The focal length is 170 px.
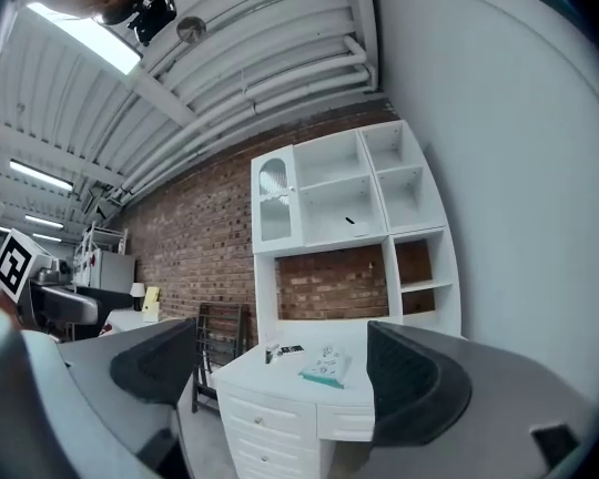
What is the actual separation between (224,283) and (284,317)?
1.940ft

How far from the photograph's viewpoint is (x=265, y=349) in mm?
733

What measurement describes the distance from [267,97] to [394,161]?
3.852 ft

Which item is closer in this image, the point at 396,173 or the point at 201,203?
the point at 396,173

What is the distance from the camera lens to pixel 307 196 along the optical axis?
0.997 meters

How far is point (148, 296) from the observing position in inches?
58.93

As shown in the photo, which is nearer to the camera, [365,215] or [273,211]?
[273,211]

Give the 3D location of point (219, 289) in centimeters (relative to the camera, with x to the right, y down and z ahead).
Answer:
(-68.7, 43.7, 130.4)

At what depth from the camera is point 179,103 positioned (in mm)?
1175

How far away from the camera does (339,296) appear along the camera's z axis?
1039 millimetres

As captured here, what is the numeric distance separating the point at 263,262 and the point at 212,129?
1.405 m

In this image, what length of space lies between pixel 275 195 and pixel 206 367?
149.1cm

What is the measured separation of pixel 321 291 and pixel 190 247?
4.446 feet

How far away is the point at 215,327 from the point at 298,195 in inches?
50.60

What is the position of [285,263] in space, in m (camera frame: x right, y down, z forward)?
(-0.098, 0.171, 1.185)

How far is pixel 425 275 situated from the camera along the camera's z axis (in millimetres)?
911

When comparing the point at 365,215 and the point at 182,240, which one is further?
the point at 182,240

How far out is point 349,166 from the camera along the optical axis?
1098 millimetres

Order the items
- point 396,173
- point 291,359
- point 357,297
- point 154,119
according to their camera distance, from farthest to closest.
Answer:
point 154,119 > point 357,297 > point 396,173 > point 291,359

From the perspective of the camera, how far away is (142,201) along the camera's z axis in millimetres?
2088

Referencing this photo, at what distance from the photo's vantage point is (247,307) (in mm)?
1198

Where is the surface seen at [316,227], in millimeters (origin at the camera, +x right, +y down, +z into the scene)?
(113, -76, 1096)

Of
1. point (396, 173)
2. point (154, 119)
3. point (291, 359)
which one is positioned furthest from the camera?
point (154, 119)
